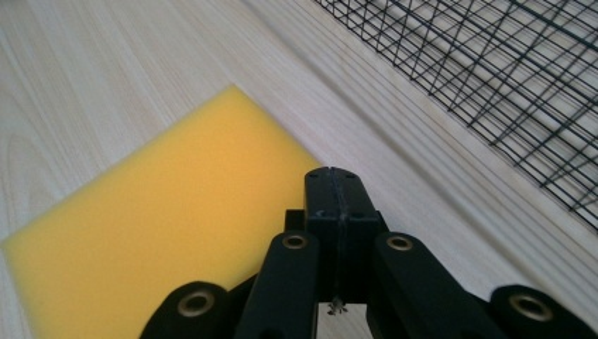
the spot at (181, 75) rearward offset from the spot at (368, 127) (millimeters): 25
the spot at (35, 165) depth from viewpoint (millimeters): 161
the spot at (553, 92) compared to the spot at (491, 240), nearer: spot at (491, 240)
the spot at (79, 43) or the spot at (523, 116) in front: spot at (523, 116)
